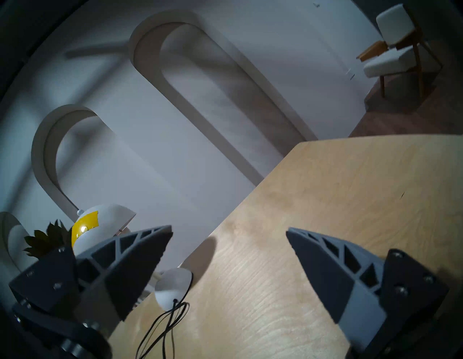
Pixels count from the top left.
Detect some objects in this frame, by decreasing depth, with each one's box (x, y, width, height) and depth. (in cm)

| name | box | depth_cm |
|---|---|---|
| black cable | [135, 300, 55, 59] | 36.1 |
| white desk lamp | [71, 204, 122, 107] | 33.4 |

